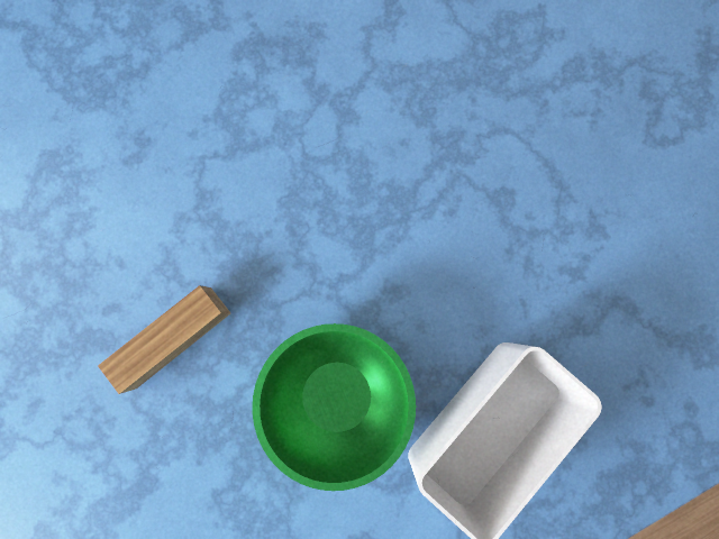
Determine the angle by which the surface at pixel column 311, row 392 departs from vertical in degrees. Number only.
90
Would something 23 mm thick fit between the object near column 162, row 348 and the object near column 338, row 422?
Yes.
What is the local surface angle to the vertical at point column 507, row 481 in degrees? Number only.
0
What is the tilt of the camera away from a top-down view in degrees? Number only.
6
